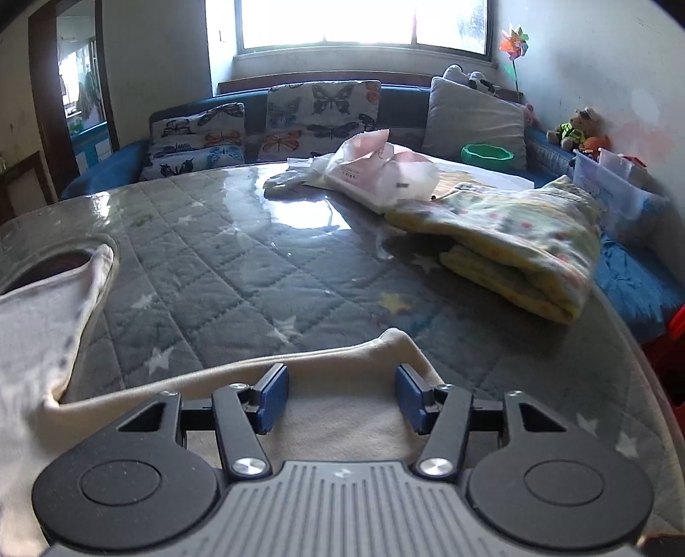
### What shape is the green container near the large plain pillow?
Round

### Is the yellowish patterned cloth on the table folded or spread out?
Folded

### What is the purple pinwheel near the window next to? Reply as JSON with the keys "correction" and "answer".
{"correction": "The pinwheel is not purple; it is mostly orange.", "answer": "It is next to the window, near the wall on the right."}

### Does the folded yellow patterned blanket seen at column 514, row 240 or the spot seen at column 300, row 116 sit farther from the camera?
spot seen at column 300, row 116

### How far into the scene is the point at column 434, row 175, counting from the camera (inches)? Just the number.
12.5

### Order the point at column 106, row 498 and the pink plastic bag seen at column 381, row 172 by distance to the camera: which is closest?
point at column 106, row 498

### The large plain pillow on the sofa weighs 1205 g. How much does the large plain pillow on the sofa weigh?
The large plain pillow weighs 1205 g.

### In this picture, how far from the camera is the point at column 586, row 249 (inches)? Just the number.
8.6

